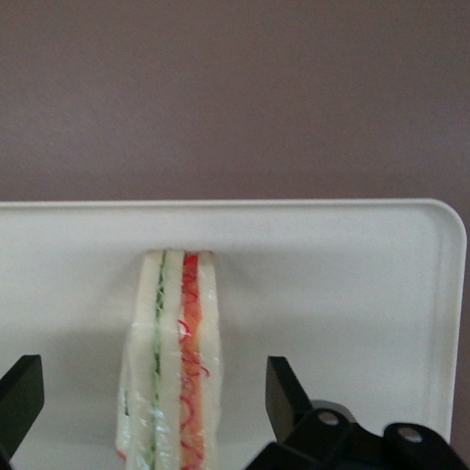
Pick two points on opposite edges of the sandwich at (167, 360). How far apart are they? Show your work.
Actual size ≈ 5.4 cm
Endpoints: (122, 358), (220, 363)
Size in the image = sqrt((220 - 122)^2 + (363 - 358)^2) = 98 px
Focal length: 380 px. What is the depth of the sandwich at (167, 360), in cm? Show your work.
Distance from the camera = focal length * actual size / size in the image = 380 * 5.4 / 98 = 20.9 cm
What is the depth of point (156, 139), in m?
0.260
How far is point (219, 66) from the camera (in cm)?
25.8
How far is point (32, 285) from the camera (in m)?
0.263
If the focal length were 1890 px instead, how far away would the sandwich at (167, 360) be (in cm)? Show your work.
Distance from the camera = focal length * actual size / size in the image = 1890 * 5.4 / 98 = 104.1 cm
